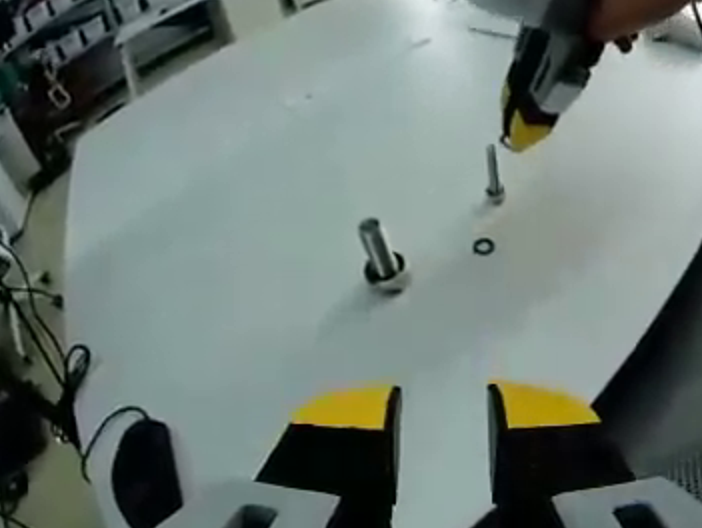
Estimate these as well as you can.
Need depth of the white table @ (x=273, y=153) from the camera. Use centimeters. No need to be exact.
That's 57 centimetres.
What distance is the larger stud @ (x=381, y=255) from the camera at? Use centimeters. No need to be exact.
Around 34 centimetres.
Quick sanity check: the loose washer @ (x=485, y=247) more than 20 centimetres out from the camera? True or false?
true
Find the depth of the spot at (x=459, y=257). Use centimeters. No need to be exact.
Estimated at 36 centimetres.
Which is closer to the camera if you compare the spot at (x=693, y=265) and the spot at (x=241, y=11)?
The spot at (x=693, y=265).
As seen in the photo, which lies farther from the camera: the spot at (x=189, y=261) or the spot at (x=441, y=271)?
Farther: the spot at (x=189, y=261)
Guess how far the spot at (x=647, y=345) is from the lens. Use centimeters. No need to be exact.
The camera is 26 centimetres from the spot at (x=647, y=345).
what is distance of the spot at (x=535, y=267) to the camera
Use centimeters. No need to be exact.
33 centimetres or so.
